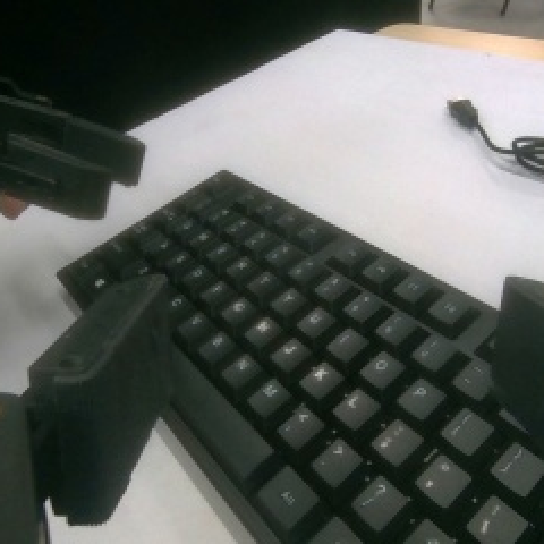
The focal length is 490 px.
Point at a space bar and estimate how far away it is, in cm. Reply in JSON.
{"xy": [245, 459], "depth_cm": 17.2}
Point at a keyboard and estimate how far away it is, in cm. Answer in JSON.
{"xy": [352, 438], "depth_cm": 17.0}
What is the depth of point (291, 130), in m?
0.388
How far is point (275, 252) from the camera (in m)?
0.247
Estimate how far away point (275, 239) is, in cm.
25.6
